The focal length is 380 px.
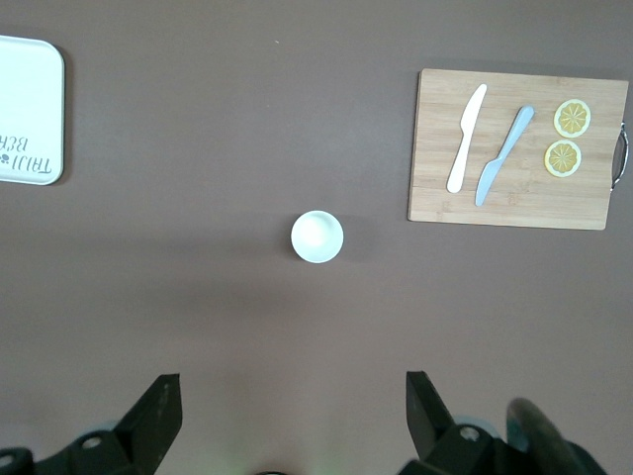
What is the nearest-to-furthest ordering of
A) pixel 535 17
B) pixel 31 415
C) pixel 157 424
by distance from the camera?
pixel 157 424 → pixel 535 17 → pixel 31 415

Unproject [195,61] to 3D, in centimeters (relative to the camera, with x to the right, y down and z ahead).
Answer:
(-19.3, -27.8, 59.5)

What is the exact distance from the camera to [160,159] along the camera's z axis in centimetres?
61.6

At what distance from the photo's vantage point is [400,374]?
0.674 meters

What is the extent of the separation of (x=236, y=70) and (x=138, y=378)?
0.548 meters

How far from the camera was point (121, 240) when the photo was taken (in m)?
0.634

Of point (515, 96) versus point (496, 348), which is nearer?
point (515, 96)

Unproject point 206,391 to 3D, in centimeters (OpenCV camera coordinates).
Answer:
(-19.9, 26.9, 67.4)

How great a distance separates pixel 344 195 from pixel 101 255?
0.419 meters

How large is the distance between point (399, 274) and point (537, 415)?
0.538 meters

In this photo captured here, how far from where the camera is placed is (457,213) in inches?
24.58

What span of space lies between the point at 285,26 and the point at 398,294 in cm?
46.8

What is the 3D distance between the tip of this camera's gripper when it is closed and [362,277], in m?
0.492

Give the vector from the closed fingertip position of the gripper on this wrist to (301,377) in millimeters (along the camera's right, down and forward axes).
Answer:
(-20, 184, 509)

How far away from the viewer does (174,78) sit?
599 mm

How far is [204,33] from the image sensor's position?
59.0 centimetres

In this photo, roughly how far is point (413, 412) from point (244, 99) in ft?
1.860

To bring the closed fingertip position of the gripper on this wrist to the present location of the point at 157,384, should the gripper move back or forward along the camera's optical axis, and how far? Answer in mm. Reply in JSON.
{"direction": "back", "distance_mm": 27}

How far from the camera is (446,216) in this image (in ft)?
2.050

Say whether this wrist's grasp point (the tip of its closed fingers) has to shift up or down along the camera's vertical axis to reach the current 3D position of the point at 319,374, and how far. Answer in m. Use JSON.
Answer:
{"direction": "down", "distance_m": 0.179}

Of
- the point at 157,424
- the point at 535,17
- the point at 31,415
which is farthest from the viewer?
the point at 31,415

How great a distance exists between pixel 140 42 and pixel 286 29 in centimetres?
22.7

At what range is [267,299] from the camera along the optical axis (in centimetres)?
65.2

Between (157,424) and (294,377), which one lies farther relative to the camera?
(294,377)

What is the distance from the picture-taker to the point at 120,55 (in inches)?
23.33

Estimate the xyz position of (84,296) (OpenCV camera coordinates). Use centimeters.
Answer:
(-39.9, 9.8, 64.7)
